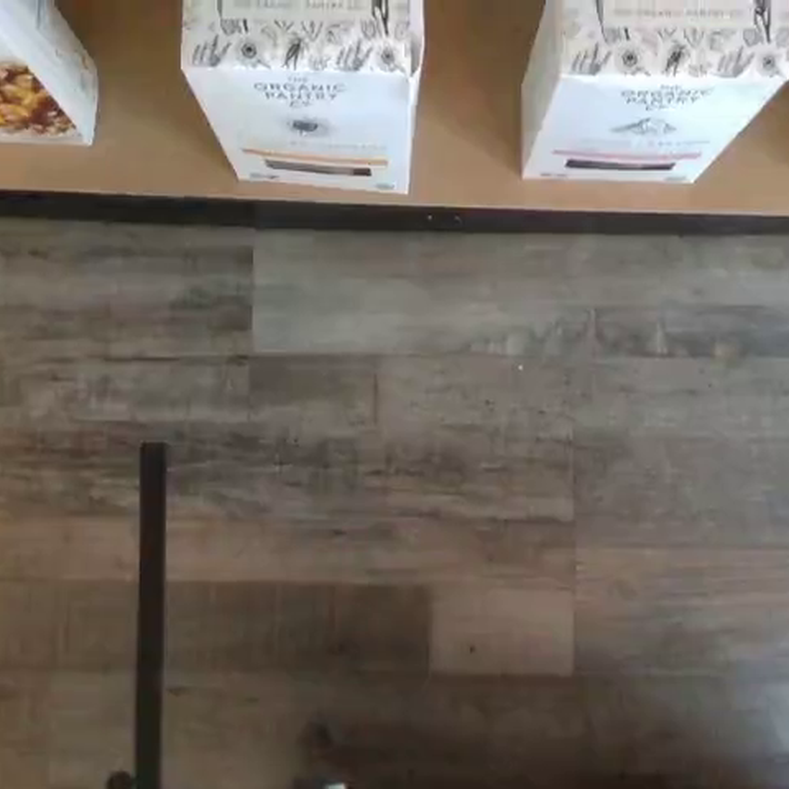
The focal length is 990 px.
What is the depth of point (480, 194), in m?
0.698
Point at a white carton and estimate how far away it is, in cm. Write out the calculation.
Position in the image: (304, 86)
Endpoints: (196, 96), (418, 96)
Size in pixels = 418 − 196 = 222 px
Actual size ≈ 12.3 cm
Distance = focal length × actual size ÷ size in pixels = 990 × 12.3 ÷ 222 = 54.9 cm
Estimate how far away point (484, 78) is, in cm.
70.5
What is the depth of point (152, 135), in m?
0.698
